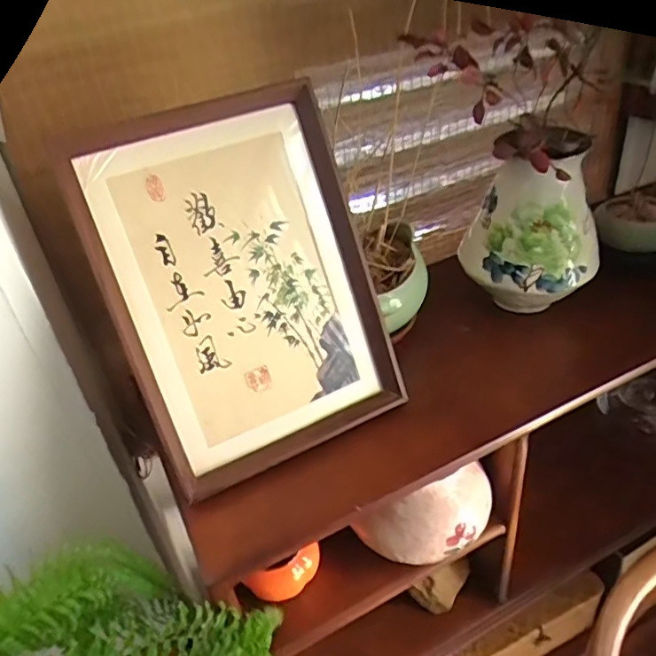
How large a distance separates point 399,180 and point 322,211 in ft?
1.043

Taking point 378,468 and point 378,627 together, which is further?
point 378,627

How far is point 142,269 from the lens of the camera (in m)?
0.492

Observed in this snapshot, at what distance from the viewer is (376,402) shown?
1.874ft

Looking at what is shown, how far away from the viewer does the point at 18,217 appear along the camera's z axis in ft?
2.042

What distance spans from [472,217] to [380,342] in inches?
15.75

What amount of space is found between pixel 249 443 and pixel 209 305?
13.1cm

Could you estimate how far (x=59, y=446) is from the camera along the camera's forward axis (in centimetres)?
57.5

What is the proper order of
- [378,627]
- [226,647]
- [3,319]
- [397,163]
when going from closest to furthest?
1. [226,647]
2. [3,319]
3. [378,627]
4. [397,163]

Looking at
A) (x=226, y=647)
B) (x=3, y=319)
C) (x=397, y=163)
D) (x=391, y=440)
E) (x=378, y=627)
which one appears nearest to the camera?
(x=226, y=647)

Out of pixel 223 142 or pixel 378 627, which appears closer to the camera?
pixel 223 142

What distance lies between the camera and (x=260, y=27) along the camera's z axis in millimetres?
641

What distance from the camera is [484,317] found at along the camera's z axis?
683mm

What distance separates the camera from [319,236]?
551 mm

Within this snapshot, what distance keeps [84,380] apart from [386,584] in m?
0.419

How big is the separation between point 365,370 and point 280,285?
120 mm

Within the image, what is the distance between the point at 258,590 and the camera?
589 mm

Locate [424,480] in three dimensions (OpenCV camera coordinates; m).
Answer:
(0.084, 0.133, 0.507)

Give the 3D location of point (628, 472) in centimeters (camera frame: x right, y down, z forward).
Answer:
(45.7, 22.0, 88.2)

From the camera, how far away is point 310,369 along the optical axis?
552 mm

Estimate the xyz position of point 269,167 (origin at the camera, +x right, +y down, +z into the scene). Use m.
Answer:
(-0.054, -0.146, 0.532)

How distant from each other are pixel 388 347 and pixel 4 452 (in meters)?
0.383

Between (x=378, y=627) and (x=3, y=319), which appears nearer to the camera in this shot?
(x=3, y=319)
